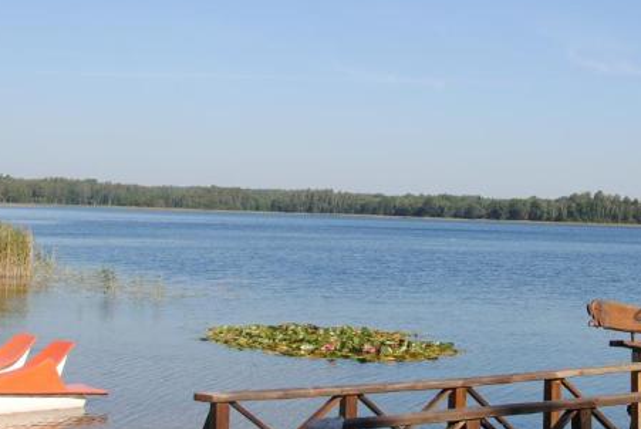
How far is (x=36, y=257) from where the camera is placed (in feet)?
155

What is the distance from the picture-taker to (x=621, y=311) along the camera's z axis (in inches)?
499

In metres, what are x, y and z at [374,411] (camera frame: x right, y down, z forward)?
(0.52, 1.88, 10.46)

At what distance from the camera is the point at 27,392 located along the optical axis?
59.8 feet

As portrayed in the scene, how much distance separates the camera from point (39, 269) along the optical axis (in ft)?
141

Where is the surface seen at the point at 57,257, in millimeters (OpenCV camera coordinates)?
(-13336, 2240, 58601)

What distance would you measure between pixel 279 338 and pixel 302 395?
16281 mm

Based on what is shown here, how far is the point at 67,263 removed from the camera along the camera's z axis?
177 feet

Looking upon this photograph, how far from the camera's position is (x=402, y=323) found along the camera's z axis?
33.2 m

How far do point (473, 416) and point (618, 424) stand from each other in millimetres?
7904

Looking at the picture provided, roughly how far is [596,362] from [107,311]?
15.3 metres

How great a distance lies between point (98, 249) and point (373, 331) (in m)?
47.6

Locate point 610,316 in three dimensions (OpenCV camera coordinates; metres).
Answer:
(3.43, 1.21, 12.64)

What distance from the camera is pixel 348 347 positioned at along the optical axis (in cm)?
2579

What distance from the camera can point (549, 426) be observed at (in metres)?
10.6

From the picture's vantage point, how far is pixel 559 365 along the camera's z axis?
24347 mm
